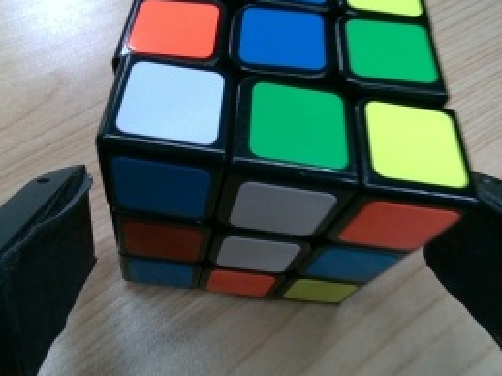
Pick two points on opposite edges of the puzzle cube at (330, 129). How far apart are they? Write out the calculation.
Physical size ~ 4.9 cm
Edges: (105, 112), (460, 140)
Apparent size = sqrt((460 - 105)**2 + (140 - 112)**2) = 356 px
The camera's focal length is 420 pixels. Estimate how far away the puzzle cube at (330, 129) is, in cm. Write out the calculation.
Depth = focal length * physical size / apparent size = 420 * 4.9 / 356 = 5.8 cm
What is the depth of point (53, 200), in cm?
7.5
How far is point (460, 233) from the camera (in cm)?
8.2
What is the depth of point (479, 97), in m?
0.148
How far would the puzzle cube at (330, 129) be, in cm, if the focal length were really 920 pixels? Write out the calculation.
Depth = focal length * physical size / apparent size = 920 * 4.9 / 356 = 12.7 cm
